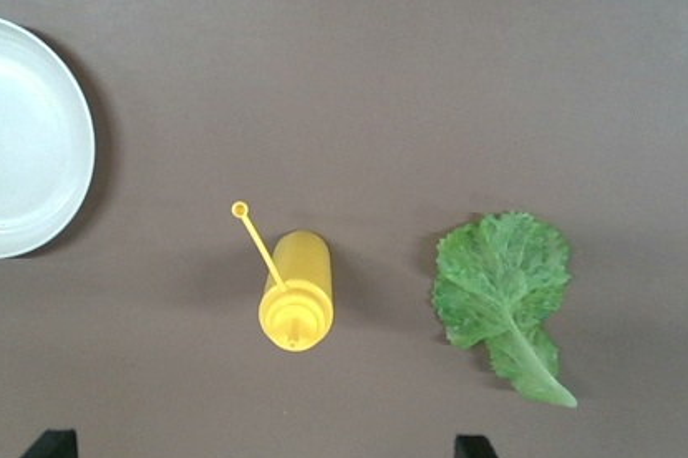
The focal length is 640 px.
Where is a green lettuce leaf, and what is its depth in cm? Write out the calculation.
Position in the image: (503, 277)
Endpoints: (498, 216), (505, 379)
Size in pixels = sqrt((505 - 498)^2 + (379 - 216)^2) = 163 px
Physical size ≈ 13.8 cm
Distance from the camera = focal length * physical size / size in pixels = 640 * 13.8 / 163 = 54.2 cm
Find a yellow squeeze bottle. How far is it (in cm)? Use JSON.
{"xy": [297, 296], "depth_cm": 40.3}
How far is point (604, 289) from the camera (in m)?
0.54
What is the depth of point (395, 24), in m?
0.50
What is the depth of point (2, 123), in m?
0.53
